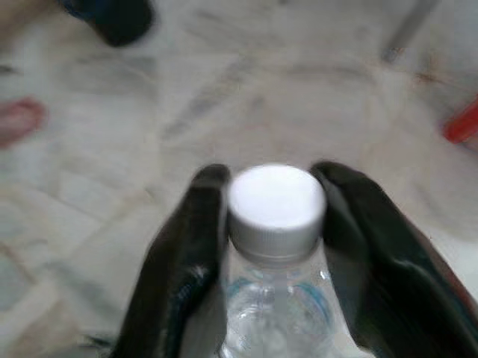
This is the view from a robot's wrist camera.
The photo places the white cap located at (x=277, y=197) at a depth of 8 cm.
